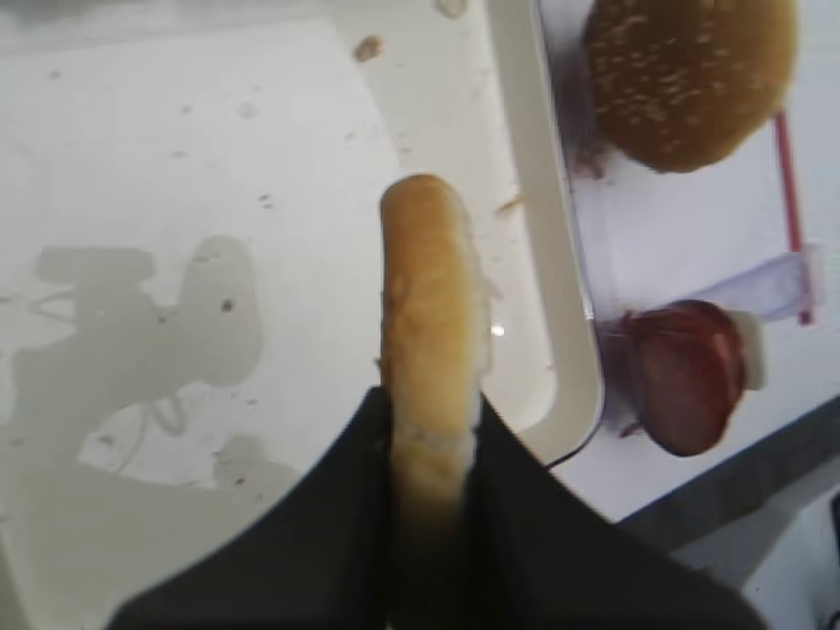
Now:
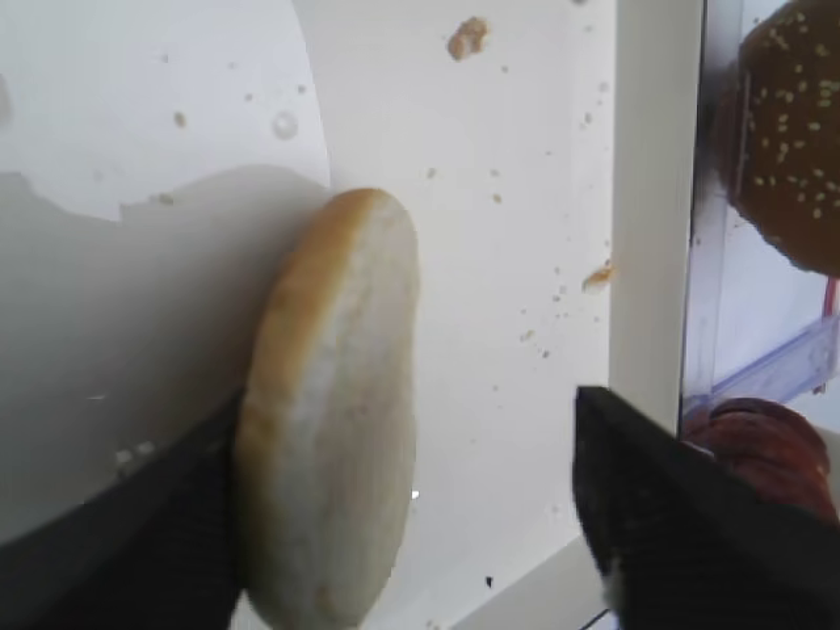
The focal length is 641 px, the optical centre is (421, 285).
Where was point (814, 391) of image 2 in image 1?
[801, 320]
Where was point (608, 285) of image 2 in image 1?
[518, 213]
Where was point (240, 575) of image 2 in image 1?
on the gripper
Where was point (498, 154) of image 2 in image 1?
[404, 120]
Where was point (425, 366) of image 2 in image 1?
[371, 264]
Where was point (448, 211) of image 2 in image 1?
[371, 158]
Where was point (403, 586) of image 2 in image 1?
hidden
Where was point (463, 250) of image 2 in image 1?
[388, 184]
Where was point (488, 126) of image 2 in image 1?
[393, 102]
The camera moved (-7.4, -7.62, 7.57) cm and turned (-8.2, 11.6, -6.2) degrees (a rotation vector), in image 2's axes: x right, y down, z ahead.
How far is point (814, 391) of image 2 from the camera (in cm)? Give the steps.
Match in image 1: (801, 320)
Lens distortion: small
With the camera's turn undone = (801, 320) rotated by (8.2, -11.6, 6.2) degrees = (642, 260)
Shift in x = 642 - 814 = -172 px
Pixels from centre = 642 - 421 = 221 px
Depth = (focal length * move right - pixels from centre * move ahead) / shift = (641 * (-7.4) - 221 * 7.57) / (-172) = (-4743.4 - 1672.97) / (-172) = -6416.37 / (-172) = 37.3 cm
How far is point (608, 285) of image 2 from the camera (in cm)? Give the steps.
Match in image 1: (518, 213)
Lens distortion: small
With the camera's turn undone = (518, 213) rotated by (8.2, -11.6, 6.2) degrees = (401, 123)
Shift in x = 401 - 608 = -207 px
Pixels from centre = 401 - 421 = -20 px
Depth = (focal length * move right - pixels from centre * move ahead) / shift = (641 * (-7.4) - (-20) * 7.57) / (-207) = (-4743.4 - (-151.4)) / (-207) = -4592 / (-207) = 22.2 cm
